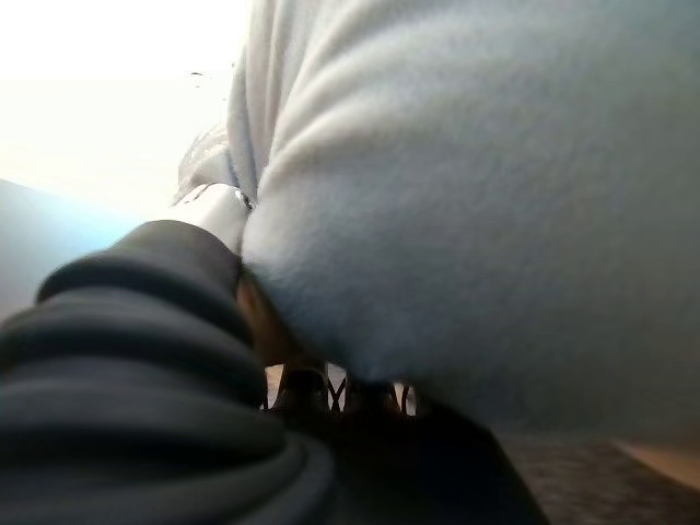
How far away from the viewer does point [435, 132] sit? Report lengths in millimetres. I'd say 55 millimetres.
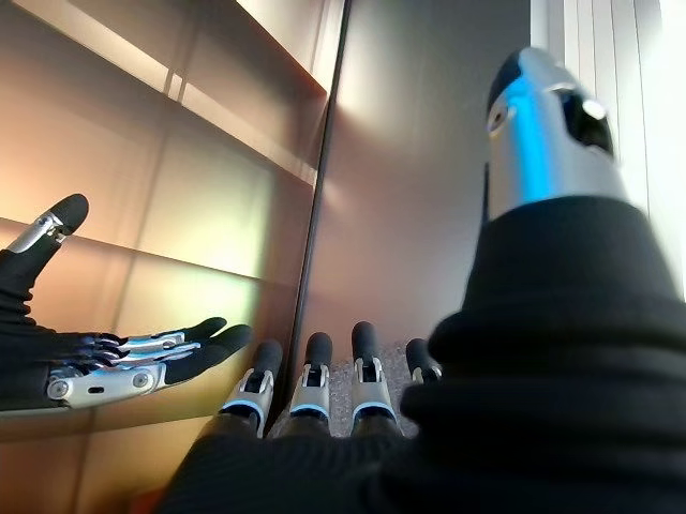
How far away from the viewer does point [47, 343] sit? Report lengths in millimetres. I'd say 162 millimetres.
